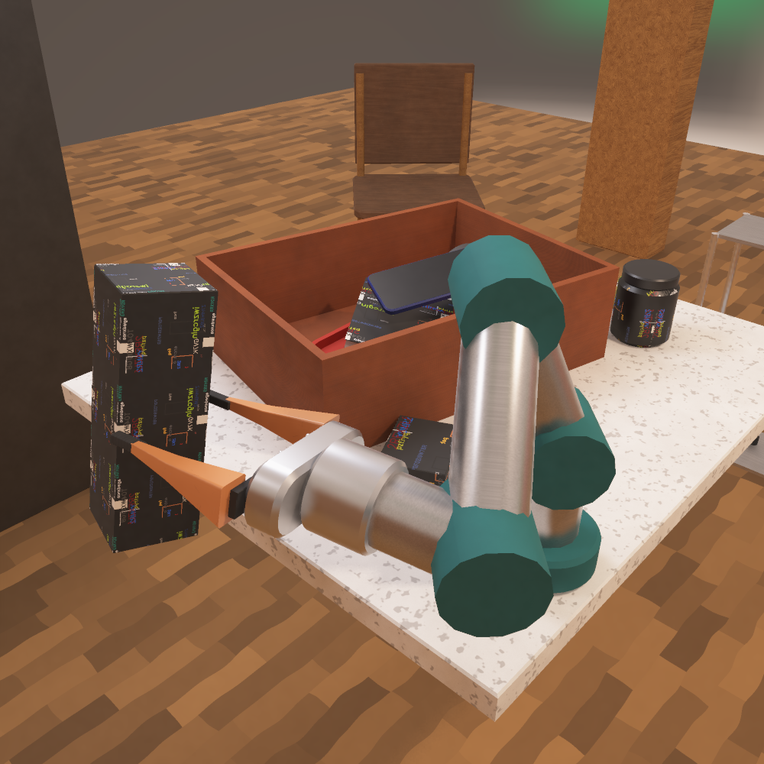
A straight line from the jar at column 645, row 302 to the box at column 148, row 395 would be 64.7 cm long.
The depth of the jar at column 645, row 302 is 97.4 cm.
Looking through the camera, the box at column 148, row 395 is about 56.3 cm away.
